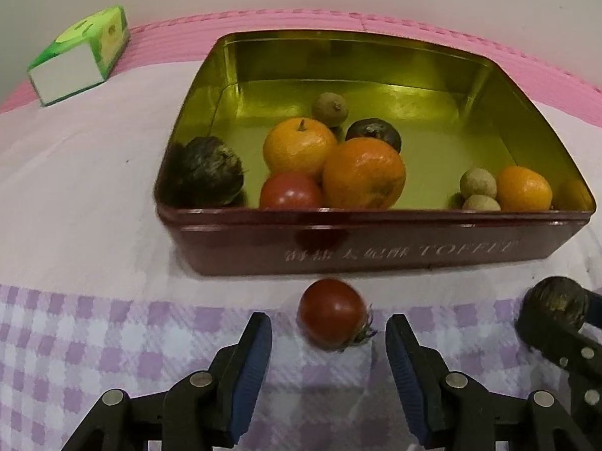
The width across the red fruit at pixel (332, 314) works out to three centimetres.
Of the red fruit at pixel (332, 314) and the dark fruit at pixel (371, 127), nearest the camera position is the red fruit.
